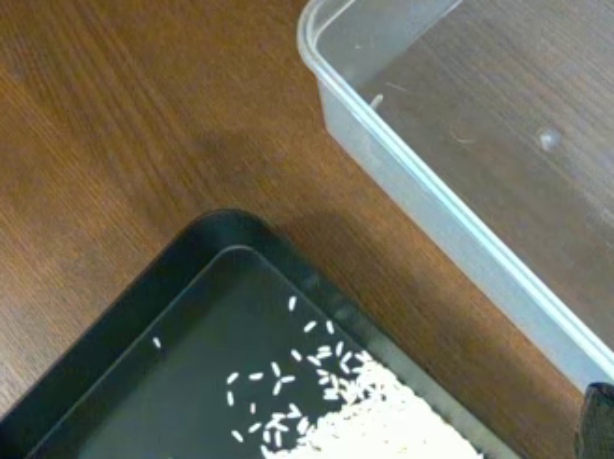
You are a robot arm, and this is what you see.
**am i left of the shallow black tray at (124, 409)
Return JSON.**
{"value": false}

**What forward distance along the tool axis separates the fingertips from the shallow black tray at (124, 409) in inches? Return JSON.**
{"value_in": 5.7}

